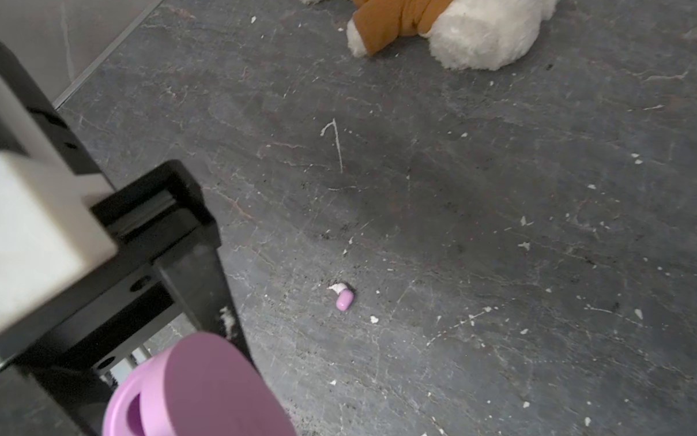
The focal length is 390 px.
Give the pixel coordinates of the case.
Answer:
[223, 427]

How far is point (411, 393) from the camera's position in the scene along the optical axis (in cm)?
36.7

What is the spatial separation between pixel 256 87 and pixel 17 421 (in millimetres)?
468

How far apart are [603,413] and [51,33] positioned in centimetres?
82.9

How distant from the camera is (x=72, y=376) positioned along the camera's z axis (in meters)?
0.125

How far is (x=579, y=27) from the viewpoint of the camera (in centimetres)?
47.6

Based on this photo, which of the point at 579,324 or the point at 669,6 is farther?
the point at 669,6

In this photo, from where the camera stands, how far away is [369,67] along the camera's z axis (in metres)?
0.501

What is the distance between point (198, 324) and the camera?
128mm

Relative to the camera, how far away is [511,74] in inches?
18.44

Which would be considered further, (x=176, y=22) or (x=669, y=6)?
(x=176, y=22)

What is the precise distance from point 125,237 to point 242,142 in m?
0.381

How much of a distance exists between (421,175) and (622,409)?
278 mm

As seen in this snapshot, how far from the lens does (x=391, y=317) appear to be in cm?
39.4

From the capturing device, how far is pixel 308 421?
0.371m

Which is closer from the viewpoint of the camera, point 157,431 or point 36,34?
point 157,431

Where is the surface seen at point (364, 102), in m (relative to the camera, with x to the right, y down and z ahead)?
(0.018, -0.130, 0.486)

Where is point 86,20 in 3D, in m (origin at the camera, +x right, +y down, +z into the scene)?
(-0.409, -0.285, 0.608)
